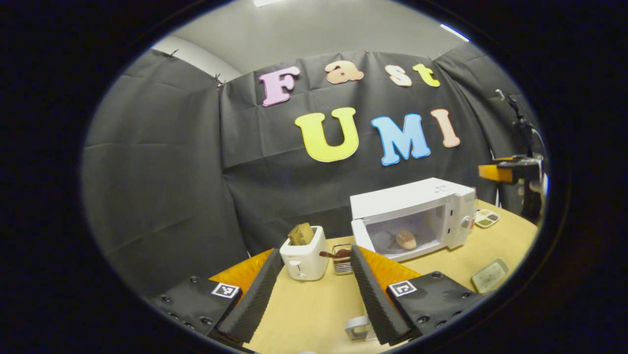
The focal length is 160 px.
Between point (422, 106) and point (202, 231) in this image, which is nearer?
point (202, 231)

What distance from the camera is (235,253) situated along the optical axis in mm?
694

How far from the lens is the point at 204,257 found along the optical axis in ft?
1.73

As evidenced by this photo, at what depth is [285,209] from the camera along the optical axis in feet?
2.72

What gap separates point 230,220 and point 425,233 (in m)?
0.95

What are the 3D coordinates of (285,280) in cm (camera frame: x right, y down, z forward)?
(-10.9, 44.9, 48.6)

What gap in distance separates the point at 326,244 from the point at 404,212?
367 mm

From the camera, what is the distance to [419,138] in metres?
0.78

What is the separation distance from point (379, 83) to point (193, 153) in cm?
122.8

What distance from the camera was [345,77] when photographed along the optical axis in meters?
0.83

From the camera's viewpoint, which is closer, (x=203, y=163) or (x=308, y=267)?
(x=308, y=267)

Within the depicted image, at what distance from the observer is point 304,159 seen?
0.82 metres

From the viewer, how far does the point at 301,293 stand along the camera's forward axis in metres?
0.40

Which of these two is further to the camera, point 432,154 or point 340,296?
point 432,154

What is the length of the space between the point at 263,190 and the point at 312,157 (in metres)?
0.34

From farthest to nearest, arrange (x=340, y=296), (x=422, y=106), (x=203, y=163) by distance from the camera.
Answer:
(x=422, y=106) > (x=203, y=163) > (x=340, y=296)

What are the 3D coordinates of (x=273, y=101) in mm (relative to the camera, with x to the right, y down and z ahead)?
(-262, -568, 868)

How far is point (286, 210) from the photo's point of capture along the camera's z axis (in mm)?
830

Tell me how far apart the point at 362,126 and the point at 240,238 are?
100.4 cm

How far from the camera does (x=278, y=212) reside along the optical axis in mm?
832

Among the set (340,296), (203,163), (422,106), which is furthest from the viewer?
(422,106)

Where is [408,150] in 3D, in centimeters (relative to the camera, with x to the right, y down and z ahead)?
(56.5, -19.8, 79.4)

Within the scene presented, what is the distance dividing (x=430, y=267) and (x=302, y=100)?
112.9 centimetres
